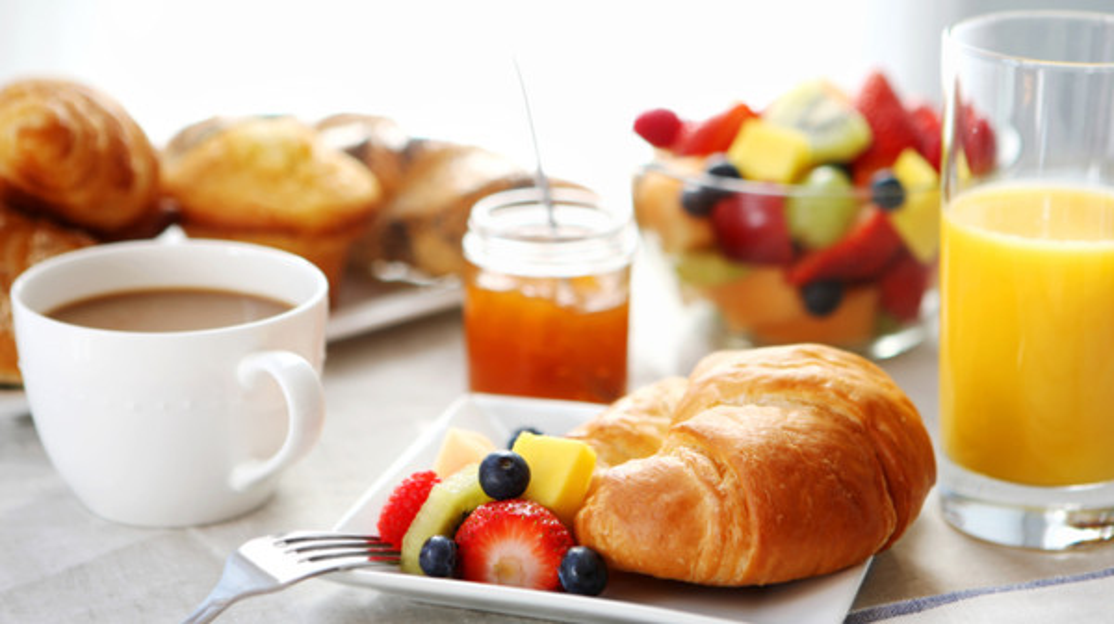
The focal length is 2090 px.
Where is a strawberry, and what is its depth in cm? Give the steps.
Pixel: (851, 253)
Opposite edges: (790, 283), (895, 231)
Size in the image = √((895 - 790)² + (283 - 231)²) = 117 px
Physical size ≈ 4.8 cm
Depth = focal length · physical size / size in the image = 2090 · 4.8 / 117 = 85.7 cm
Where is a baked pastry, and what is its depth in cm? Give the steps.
Pixel: (765, 472)
Opposite edges: (580, 535), (921, 424)
Size in the image = √((921 - 580)² + (535 - 424)²) = 359 px
Physical size ≈ 11.6 cm
Depth = focal length · physical size / size in the image = 2090 · 11.6 / 359 = 67.5 cm
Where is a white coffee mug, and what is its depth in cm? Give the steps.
Pixel: (175, 381)
Opposite edges: (23, 377), (320, 381)
Size in the image = √((320 - 23)² + (381 - 377)²) = 297 px
Physical size ≈ 10.2 cm
Depth = focal length · physical size / size in the image = 2090 · 10.2 / 297 = 71.8 cm
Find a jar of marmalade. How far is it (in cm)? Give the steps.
Pixel: (548, 296)
Opposite edges: (537, 188), (554, 398)
Size in the image = √((554 - 537)² + (398 - 188)²) = 211 px
Physical size ≈ 8.5 cm
Depth = focal length · physical size / size in the image = 2090 · 8.5 / 211 = 84.2 cm
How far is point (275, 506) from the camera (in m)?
0.755
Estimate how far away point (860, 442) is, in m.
0.686
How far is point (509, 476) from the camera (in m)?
0.679
